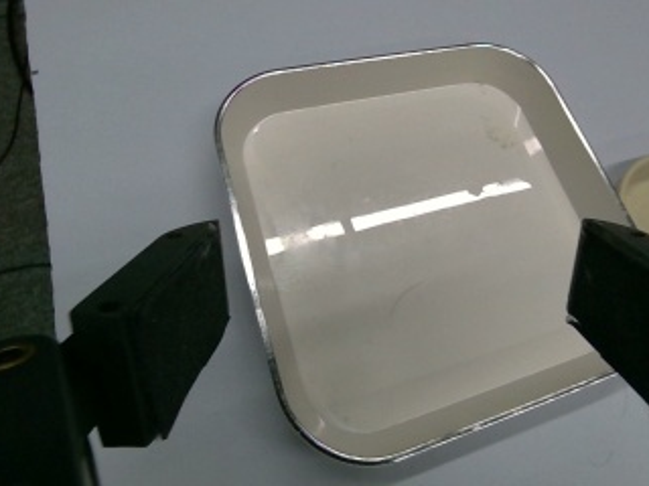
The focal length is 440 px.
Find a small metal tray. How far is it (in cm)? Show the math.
Location: (416, 181)
Endpoints: (389, 55), (482, 426)
Apparent size = sqrt((482 - 389)**2 + (426 - 55)**2) = 382 px
Actual size ~ 15.6 cm
Distance = focal length * actual size / apparent size = 440 * 15.6 / 382 = 18.0 cm
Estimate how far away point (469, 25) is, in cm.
22.9
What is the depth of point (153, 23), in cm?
20.0
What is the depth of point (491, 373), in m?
0.163
